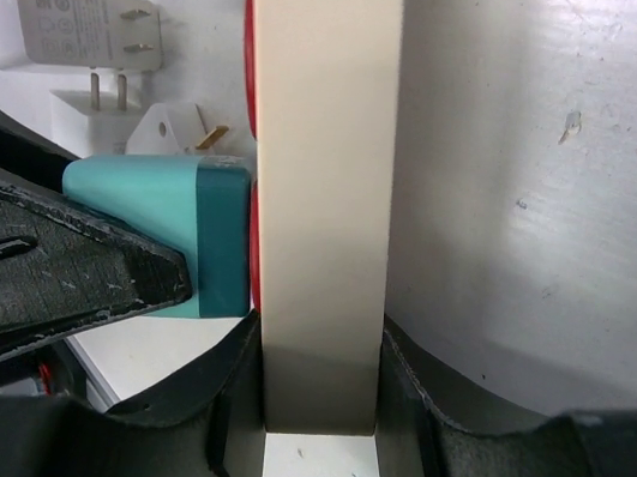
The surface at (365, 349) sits 10.8 cm from the camera.
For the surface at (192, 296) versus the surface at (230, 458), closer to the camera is the surface at (230, 458).
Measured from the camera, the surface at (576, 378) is 10.8 cm away.
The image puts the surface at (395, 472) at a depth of 9.3 cm.
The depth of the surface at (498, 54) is 11.0 cm.
